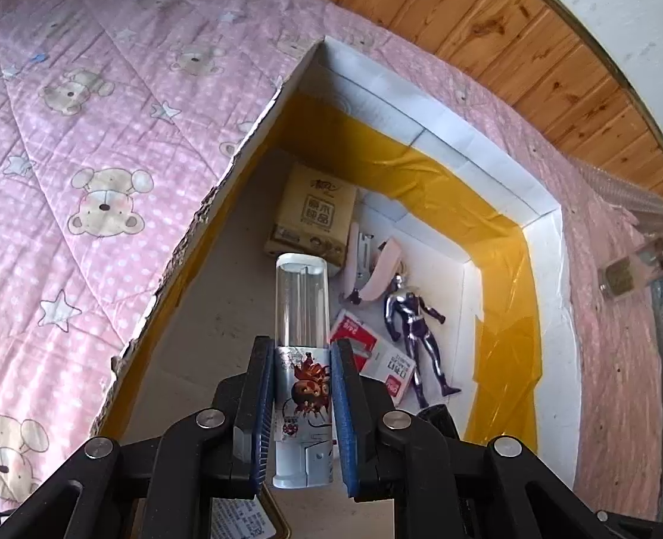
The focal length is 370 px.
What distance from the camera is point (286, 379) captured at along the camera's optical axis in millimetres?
113

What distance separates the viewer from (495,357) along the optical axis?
261 mm

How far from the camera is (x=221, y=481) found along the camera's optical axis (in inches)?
2.54

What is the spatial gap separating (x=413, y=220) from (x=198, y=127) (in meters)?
0.198

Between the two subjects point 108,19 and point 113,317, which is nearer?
point 113,317

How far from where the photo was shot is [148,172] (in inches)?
9.32

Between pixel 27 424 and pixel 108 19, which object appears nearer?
pixel 27 424

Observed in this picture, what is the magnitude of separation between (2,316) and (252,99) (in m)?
0.275

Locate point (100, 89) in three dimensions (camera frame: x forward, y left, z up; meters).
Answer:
(0.241, 0.195, 0.154)

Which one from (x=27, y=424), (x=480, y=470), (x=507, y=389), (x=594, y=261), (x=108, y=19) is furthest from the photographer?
(x=594, y=261)

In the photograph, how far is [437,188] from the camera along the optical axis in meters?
0.276

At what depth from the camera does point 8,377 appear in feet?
0.479

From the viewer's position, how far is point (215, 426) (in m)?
0.075

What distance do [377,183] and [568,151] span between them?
606mm

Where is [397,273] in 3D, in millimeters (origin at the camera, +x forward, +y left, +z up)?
(288, -52, -3)

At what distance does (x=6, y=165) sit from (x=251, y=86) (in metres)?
0.233

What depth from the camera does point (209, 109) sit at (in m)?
0.283

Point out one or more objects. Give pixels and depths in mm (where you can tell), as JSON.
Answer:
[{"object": "open box", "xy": [551, 276], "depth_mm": 238}, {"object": "small glass bottle", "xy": [643, 267]}, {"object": "pink bear-print quilt", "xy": [6, 157], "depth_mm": 184}]
